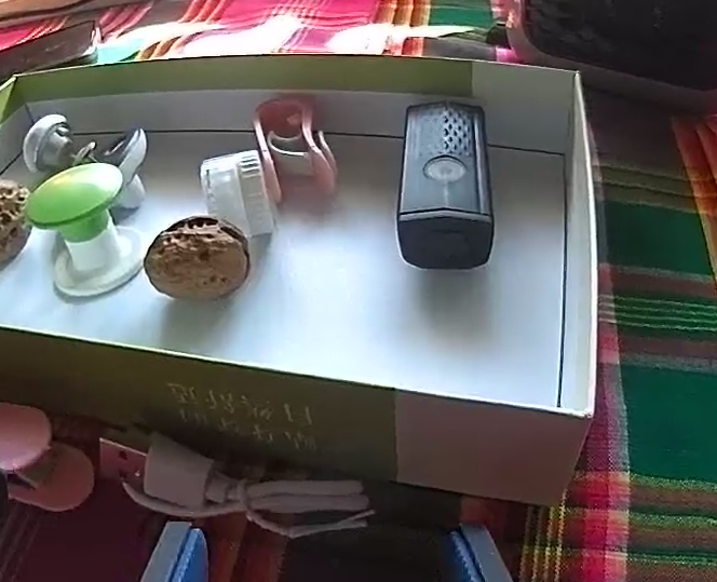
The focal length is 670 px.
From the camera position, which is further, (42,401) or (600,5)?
(600,5)

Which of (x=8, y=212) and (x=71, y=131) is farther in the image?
(x=71, y=131)

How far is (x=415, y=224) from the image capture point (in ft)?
0.60

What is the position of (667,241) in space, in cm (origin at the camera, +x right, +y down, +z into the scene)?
(10.3, -1.9, 20.5)

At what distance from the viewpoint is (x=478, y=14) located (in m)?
0.36

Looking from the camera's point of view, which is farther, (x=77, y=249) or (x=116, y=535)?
(x=77, y=249)

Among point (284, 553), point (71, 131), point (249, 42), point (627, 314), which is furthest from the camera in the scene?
point (249, 42)

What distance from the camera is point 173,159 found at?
0.26 metres

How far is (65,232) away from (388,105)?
0.12m

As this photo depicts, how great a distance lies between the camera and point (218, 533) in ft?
0.47

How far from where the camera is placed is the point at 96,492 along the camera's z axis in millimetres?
150

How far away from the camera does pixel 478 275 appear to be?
0.19 metres

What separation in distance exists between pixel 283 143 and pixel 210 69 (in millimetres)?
50

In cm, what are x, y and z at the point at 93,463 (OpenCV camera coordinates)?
(-6.7, 4.3, 15.5)

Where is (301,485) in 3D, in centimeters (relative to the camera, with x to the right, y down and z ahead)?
(-1.2, 4.2, 13.9)

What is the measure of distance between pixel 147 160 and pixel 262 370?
0.530ft

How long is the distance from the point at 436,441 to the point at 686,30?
0.21 meters

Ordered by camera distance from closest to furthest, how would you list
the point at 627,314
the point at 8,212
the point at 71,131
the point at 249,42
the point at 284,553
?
the point at 284,553, the point at 627,314, the point at 8,212, the point at 71,131, the point at 249,42

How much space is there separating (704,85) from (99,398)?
0.25m

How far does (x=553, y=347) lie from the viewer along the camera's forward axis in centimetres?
17.1

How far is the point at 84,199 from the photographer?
0.19 meters

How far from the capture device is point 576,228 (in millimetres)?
186

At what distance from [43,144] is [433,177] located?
159 millimetres
